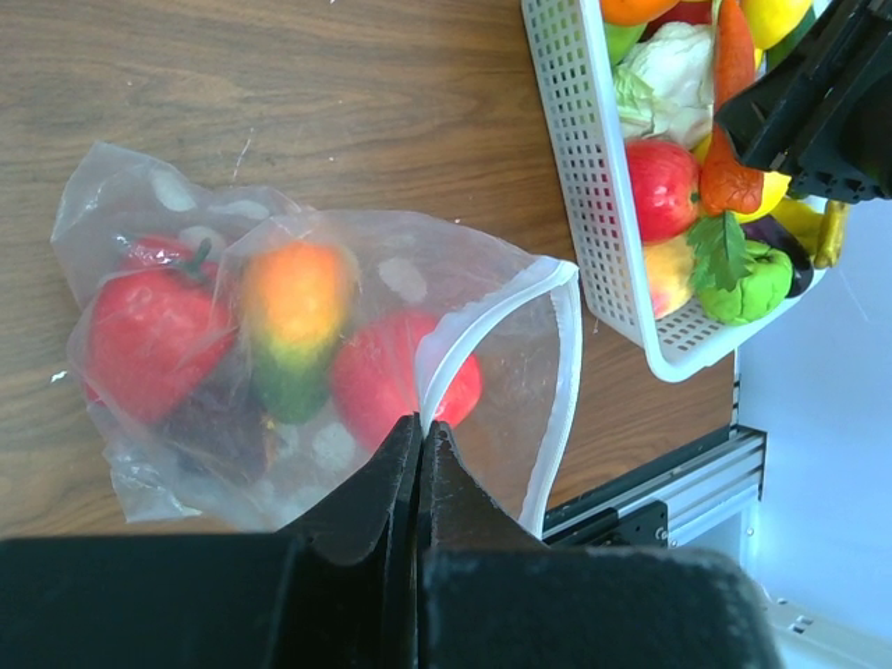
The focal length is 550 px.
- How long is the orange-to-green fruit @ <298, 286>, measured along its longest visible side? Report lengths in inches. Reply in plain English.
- It comes to about 3.4 inches.
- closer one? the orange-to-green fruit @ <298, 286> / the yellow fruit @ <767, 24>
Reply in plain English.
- Looks like the orange-to-green fruit.
